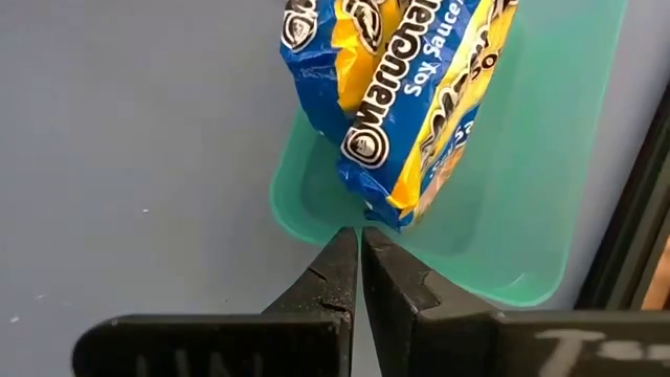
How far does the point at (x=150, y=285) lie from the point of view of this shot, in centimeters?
18.9
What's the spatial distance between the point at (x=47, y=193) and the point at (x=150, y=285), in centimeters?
7.7
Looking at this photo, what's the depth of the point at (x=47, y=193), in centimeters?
18.8
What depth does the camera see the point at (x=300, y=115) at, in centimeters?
20.3
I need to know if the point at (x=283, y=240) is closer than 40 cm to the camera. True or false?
true
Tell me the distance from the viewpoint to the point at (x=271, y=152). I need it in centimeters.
20.0
